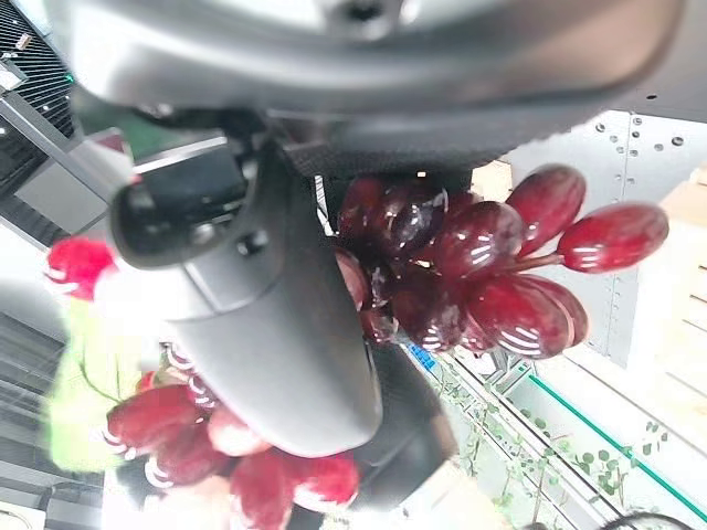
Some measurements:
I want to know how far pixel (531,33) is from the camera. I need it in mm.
roughly 42 millimeters

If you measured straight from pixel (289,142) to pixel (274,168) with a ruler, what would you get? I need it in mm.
roughly 10 millimeters

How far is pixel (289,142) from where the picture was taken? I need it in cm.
roughly 6 centimeters

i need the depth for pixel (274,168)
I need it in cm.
roughly 6 centimeters

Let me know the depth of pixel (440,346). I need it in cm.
roughly 10 centimeters

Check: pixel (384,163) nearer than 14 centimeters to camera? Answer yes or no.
yes

